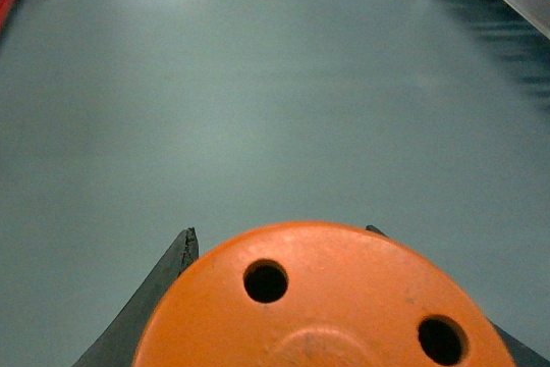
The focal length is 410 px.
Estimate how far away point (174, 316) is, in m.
0.074
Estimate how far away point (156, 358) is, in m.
0.069
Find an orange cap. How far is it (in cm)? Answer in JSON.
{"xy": [328, 330], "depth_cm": 6.9}
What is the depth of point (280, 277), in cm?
7.5
